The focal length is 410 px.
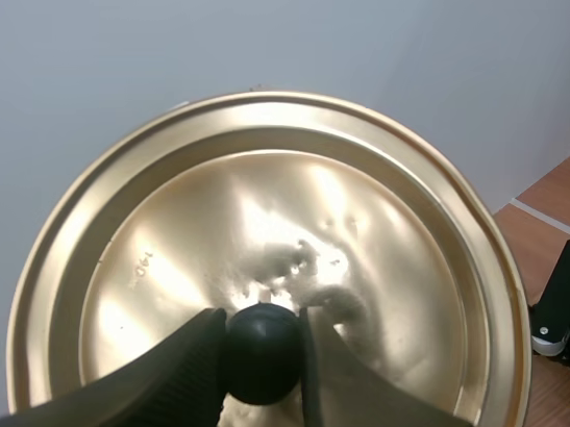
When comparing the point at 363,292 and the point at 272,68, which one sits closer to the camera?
the point at 363,292

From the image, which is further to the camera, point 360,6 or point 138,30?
point 360,6

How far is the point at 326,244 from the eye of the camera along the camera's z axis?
146 millimetres

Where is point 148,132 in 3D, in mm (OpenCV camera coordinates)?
(-49, -29, 151)

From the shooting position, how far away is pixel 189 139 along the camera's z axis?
0.494 ft

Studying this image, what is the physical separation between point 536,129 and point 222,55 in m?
0.491

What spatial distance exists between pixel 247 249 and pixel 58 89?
0.240 metres

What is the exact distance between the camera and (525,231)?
23.27 inches

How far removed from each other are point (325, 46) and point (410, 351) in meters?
0.316

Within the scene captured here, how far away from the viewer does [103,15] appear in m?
0.294

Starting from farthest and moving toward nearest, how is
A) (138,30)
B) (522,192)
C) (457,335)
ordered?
(522,192), (138,30), (457,335)

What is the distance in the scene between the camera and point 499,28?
0.462 metres

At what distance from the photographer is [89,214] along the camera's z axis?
5.79 inches

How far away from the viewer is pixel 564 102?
58.3 cm

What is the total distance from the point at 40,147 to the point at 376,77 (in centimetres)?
31.3

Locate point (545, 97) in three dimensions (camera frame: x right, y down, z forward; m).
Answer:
(0.372, -0.166, 0.560)

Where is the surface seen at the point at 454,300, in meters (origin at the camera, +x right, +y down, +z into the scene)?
(0.060, 0.031, 0.140)

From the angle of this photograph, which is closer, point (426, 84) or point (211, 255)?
point (211, 255)

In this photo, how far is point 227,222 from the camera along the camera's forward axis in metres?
0.150

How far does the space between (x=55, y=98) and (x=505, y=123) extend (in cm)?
53.5

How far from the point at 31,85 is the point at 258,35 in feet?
0.576

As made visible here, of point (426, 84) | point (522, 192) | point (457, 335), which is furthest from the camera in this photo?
point (522, 192)

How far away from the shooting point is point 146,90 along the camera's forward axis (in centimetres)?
32.9
